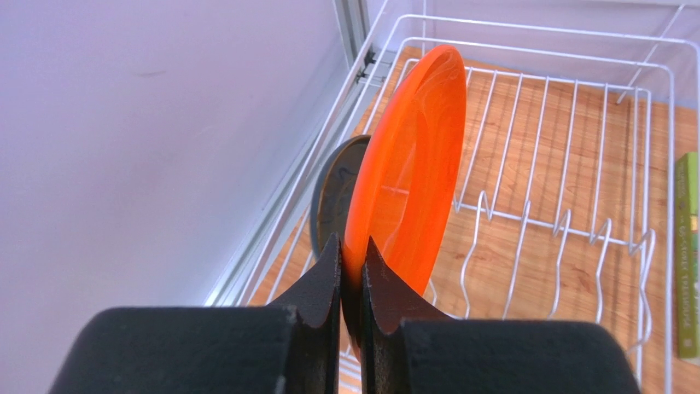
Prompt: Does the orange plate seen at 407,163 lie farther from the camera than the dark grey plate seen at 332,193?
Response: no

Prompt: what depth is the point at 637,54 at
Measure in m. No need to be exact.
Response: 0.38

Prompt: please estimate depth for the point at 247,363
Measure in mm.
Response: 31

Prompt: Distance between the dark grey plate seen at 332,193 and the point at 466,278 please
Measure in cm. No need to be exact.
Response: 16

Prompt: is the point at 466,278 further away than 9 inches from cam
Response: yes

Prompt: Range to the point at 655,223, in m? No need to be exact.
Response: 0.34

